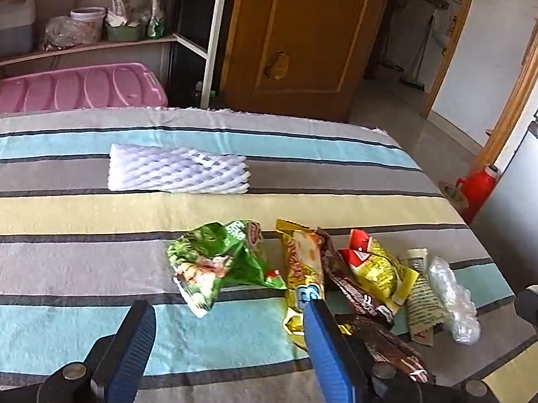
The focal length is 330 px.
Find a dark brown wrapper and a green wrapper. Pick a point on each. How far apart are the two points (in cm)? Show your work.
Dark brown wrapper: pixel (365, 303), depth ~ 19.3 cm
Green wrapper: pixel (213, 257), depth ~ 18.7 cm
Offset across the image ~ 10.0 cm
Depth offset = 19.3 - 18.7 = 0.6 cm
Total distance = sqrt(offset across the image**2 + depth offset**2) = sqrt(10.0**2 + 0.6**2) = 10.0 cm
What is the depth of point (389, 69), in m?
2.714
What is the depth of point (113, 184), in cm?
24.2
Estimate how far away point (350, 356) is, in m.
0.082
